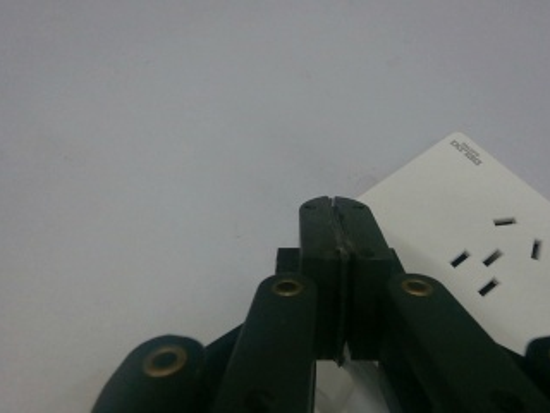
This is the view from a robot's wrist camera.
Question: what depth is the white power strip at (x=528, y=250) at
Measure in cm.
Answer: I'd estimate 12.4 cm.

Question: In this picture, how far from the camera is the spot at (x=11, y=147) (cm)?
Answer: I'd say 22.4 cm.

Question: Report the depth value at the spot at (x=501, y=52). Measure in cm.
Answer: The depth is 20.7 cm.

Question: How far off is the spot at (x=385, y=67) from whoever took this picture (cm)?
Answer: Close to 21.4 cm.

Question: Distance, the white power strip at (x=528, y=250) to the spot at (x=277, y=183) (cm)?
Answer: Best guess: 10.9 cm.

Question: Judging from the image, how far is the spot at (x=320, y=159) from the spot at (x=95, y=210) (cm)?
Answer: roughly 11.6 cm

Question: which is nearer, the spot at (x=277, y=183) or the spot at (x=131, y=141)
Answer: The spot at (x=277, y=183), I think.

Question: Camera distance of the spot at (x=320, y=159) (cm)?
Answer: 18.8 cm.

